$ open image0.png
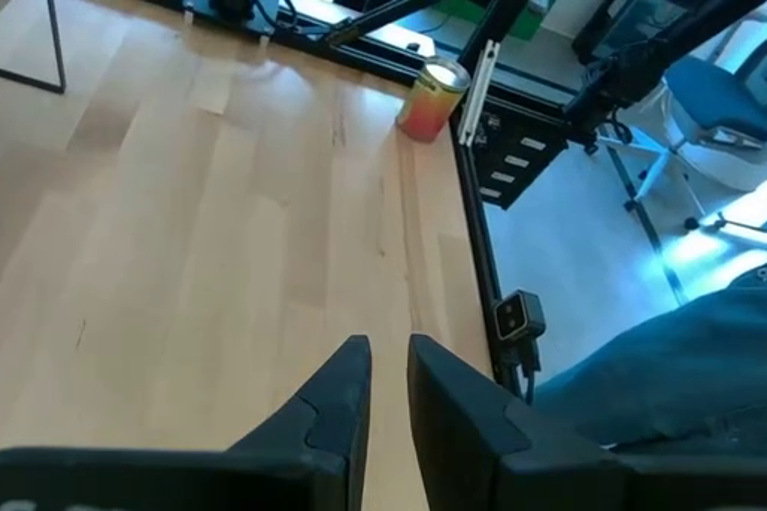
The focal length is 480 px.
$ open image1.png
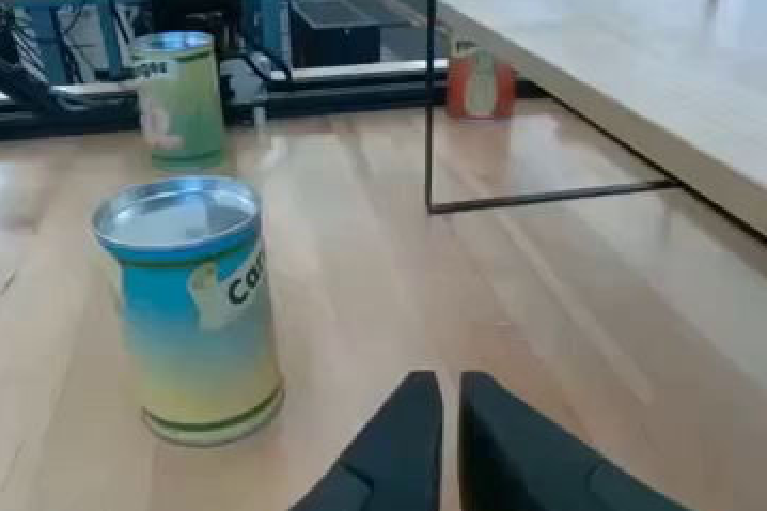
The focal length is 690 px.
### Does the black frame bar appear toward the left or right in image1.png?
Right.

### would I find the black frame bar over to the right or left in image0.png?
Left.

